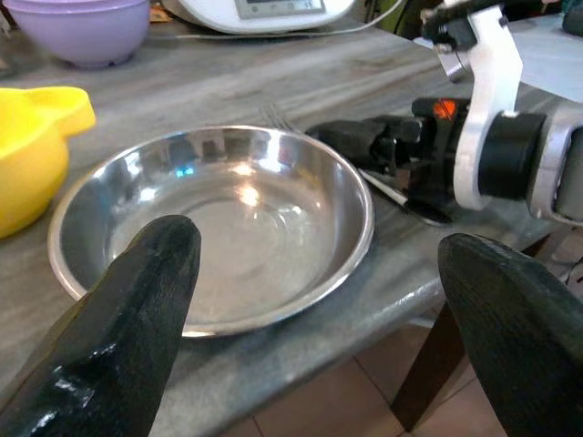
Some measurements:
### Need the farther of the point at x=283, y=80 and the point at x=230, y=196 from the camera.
The point at x=283, y=80 is more distant.

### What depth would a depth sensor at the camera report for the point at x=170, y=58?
Estimated at 43.8 centimeters.

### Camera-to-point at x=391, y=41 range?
That's 51.3 centimeters.

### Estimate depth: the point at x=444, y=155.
The camera is 20.4 centimeters from the point at x=444, y=155.

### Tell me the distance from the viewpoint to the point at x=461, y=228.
Estimated at 22.5 centimeters.

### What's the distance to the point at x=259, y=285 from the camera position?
19.0 centimeters, roughly.

